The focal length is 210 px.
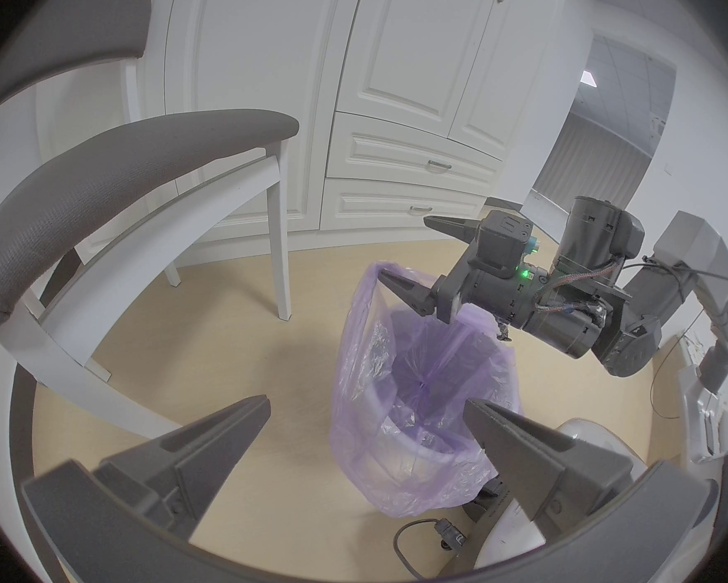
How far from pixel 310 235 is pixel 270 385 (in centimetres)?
49.4

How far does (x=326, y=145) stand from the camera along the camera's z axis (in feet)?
1.65

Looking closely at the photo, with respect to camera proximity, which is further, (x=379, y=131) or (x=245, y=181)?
(x=379, y=131)

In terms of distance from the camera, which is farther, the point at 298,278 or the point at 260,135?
the point at 298,278

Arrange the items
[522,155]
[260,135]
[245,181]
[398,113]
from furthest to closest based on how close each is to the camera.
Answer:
1. [522,155]
2. [398,113]
3. [245,181]
4. [260,135]

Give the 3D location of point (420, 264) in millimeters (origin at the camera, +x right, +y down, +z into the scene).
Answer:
(224, -108, 834)

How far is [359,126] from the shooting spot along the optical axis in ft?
1.61

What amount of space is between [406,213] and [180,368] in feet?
2.82

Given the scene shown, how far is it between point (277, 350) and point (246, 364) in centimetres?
8.0

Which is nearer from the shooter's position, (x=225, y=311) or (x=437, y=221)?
(x=437, y=221)

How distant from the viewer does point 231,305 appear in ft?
1.72

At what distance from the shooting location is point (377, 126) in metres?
0.51

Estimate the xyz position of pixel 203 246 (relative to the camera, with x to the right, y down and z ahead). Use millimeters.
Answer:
(-493, -139, 559)

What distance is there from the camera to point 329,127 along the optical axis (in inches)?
18.41

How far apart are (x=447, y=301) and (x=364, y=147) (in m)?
0.56

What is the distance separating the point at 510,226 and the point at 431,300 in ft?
0.30

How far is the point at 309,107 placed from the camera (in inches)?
16.21

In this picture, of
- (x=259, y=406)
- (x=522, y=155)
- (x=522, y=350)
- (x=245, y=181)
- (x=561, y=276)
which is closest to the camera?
(x=259, y=406)

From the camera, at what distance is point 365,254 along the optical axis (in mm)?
799

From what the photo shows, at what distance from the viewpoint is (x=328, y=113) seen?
1.438ft

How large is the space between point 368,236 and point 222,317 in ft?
1.90

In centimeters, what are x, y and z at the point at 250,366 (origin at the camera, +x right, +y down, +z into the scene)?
(-25.2, 16.6, 42.7)

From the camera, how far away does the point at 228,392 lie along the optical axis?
1.232 ft
